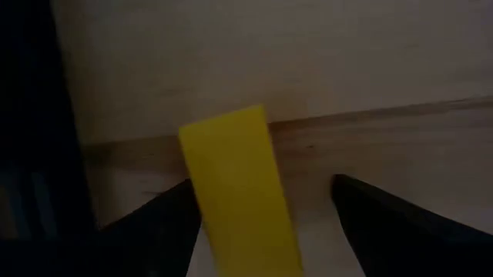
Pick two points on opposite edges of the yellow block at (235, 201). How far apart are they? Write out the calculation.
Physical size ≈ 2.8 cm
Opposite edges: (201, 210), (282, 190)
Apparent size = sqrt((282 - 201)^2 + (210 - 190)^2) = 83 px
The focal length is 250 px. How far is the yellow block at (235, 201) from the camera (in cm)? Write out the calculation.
Depth = focal length * physical size / apparent size = 250 * 2.8 / 83 = 8.4 cm
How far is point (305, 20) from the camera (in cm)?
10.0
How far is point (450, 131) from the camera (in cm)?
10.1
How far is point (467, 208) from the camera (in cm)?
10.5
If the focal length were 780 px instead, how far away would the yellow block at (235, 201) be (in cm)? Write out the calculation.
Depth = focal length * physical size / apparent size = 780 * 2.8 / 83 = 26.3 cm
